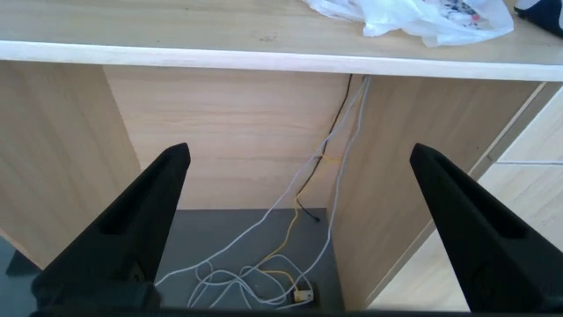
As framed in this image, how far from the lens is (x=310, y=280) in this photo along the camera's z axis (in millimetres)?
1122

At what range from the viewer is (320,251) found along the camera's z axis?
1.192 meters

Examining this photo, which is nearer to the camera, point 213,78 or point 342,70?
point 342,70

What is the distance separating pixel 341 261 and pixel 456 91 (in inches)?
30.61

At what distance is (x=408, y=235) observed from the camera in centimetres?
64.8

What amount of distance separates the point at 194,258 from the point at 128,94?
0.646m

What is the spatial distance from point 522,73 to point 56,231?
2.797 ft

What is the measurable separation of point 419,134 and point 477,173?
17.8cm

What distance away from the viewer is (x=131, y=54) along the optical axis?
0.264m

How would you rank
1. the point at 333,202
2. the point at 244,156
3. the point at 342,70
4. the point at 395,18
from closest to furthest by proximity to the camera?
the point at 342,70 → the point at 395,18 → the point at 244,156 → the point at 333,202

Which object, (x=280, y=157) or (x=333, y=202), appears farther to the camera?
(x=333, y=202)

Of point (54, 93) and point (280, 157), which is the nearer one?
point (54, 93)

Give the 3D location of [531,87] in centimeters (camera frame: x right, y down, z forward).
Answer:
(30.9, -9.5, 36.8)

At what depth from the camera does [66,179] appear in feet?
2.181

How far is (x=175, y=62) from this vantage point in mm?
273

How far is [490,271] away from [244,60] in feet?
0.816

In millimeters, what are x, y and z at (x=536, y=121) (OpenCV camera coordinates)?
(313, -53, 367)

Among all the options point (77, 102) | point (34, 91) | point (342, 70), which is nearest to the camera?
point (342, 70)

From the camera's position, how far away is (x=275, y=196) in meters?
1.253

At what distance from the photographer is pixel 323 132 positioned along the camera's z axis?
3.314 ft

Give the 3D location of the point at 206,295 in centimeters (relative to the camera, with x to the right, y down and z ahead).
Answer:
(-28.3, 47.8, 106.2)

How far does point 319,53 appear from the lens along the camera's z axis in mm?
283

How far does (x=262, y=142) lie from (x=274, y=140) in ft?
0.134
